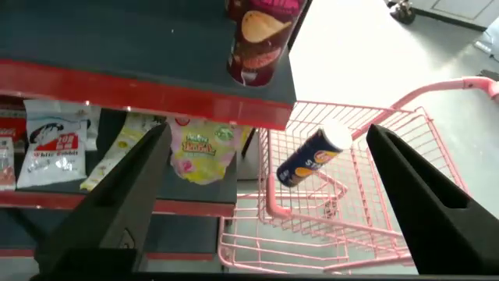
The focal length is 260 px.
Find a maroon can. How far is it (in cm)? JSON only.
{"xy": [267, 20], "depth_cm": 27.0}
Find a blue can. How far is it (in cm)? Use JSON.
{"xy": [330, 140], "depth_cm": 50.0}
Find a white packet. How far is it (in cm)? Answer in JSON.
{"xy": [139, 122], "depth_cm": 72.6}
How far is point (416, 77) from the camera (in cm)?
242.8
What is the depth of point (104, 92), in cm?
30.8
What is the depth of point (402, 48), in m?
2.626
